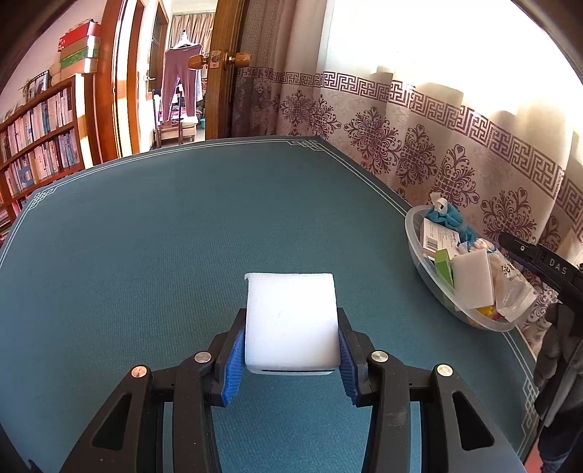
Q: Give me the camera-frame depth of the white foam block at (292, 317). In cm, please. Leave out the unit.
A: 10.2
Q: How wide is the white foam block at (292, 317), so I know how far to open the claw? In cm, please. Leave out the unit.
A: 4.3
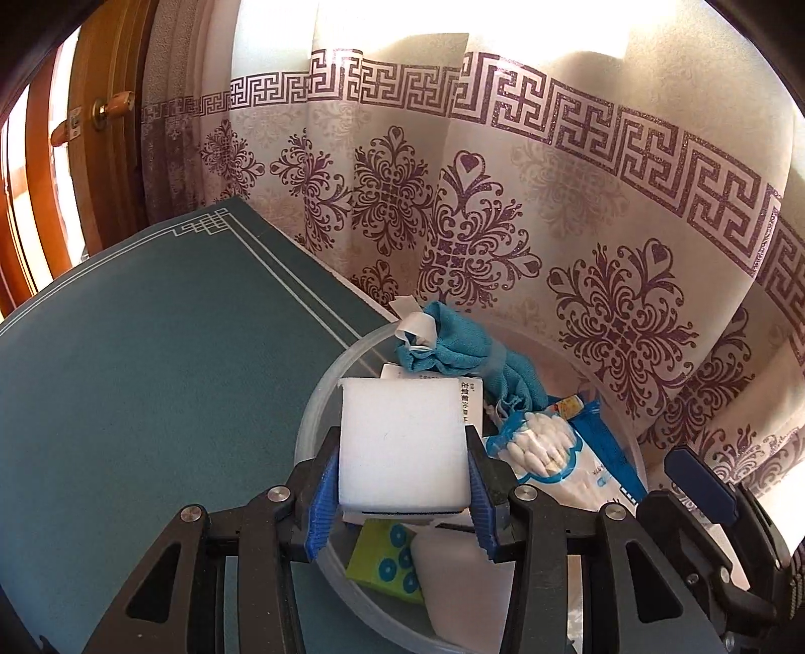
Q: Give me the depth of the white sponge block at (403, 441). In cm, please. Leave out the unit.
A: 10.1
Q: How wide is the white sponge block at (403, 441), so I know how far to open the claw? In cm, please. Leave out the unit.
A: 4.2
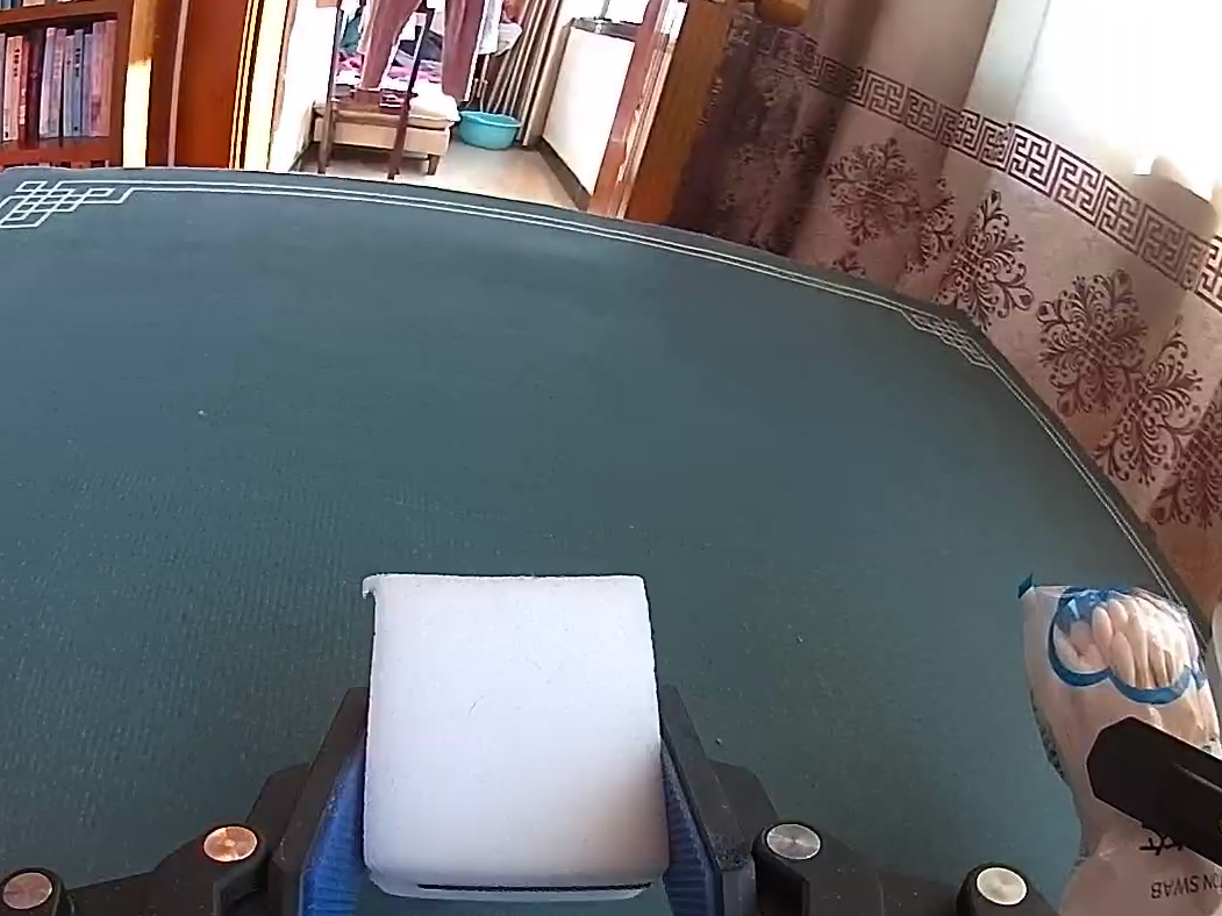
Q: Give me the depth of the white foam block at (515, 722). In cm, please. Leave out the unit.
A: 10.2
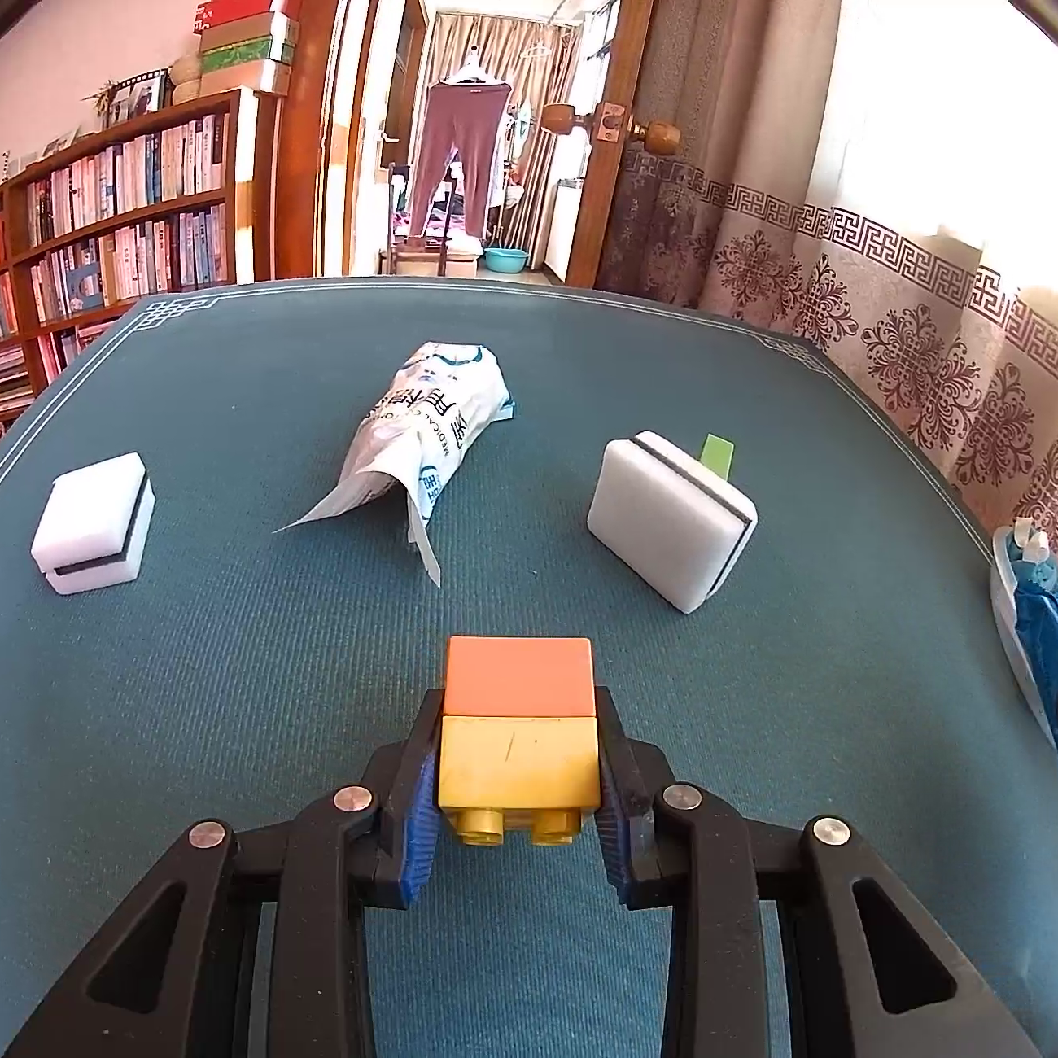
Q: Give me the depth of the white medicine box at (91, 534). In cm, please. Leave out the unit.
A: 13.4
